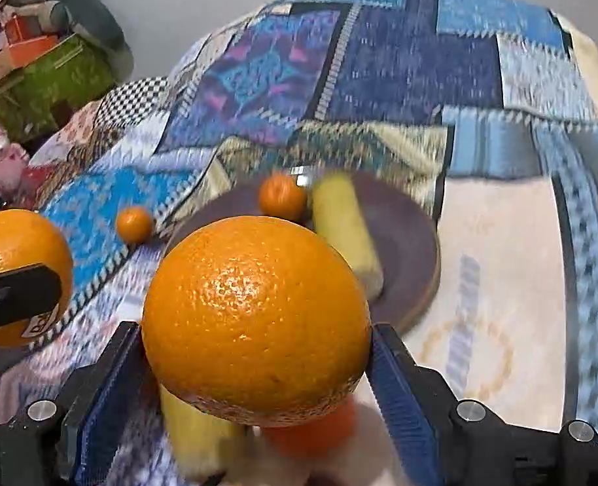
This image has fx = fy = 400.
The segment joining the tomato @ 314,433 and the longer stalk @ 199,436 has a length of 2.0 inches.
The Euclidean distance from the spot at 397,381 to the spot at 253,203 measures 10.2 inches.
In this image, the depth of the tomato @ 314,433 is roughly 6.7 inches.
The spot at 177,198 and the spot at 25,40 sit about 53.8 inches from each other.
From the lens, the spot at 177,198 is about 15.0 inches away.
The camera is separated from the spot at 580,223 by 8.6 inches.
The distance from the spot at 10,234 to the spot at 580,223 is 12.2 inches.
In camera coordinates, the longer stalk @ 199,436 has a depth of 6.5 inches.
